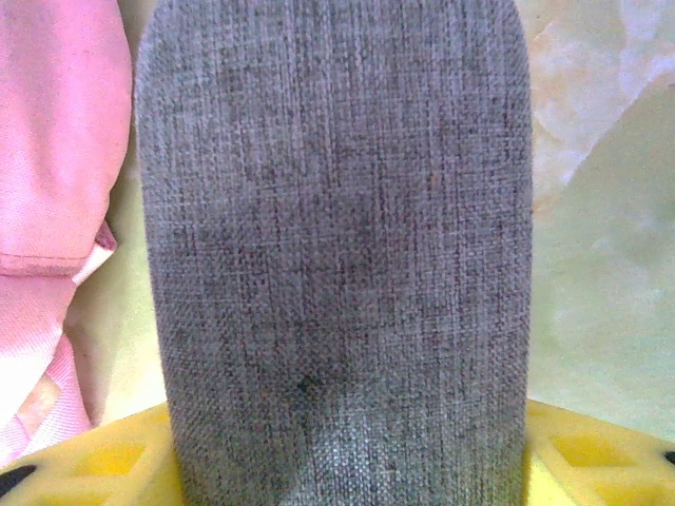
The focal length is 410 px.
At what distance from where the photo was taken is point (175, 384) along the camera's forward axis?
2.45 inches

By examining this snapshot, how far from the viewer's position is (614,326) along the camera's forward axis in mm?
105

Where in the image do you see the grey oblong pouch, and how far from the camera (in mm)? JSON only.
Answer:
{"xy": [332, 242], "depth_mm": 57}

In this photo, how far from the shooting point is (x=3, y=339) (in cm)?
13.9

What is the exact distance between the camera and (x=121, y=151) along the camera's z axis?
15.8 cm

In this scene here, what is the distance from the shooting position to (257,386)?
0.195ft

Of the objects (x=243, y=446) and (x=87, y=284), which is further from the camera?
(x=87, y=284)

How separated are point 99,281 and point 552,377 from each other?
173mm

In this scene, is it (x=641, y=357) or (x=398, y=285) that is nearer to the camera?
(x=398, y=285)

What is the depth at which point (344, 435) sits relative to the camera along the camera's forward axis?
60 millimetres

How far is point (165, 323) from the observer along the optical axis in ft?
0.20

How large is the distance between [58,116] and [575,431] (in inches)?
6.67

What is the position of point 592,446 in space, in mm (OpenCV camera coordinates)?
(44, 33, 70)

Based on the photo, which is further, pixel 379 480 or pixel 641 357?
pixel 641 357

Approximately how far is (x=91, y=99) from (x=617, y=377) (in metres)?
0.19

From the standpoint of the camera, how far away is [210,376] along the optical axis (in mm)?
60

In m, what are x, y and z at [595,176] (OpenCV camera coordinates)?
(0.066, -0.020, 0.106)
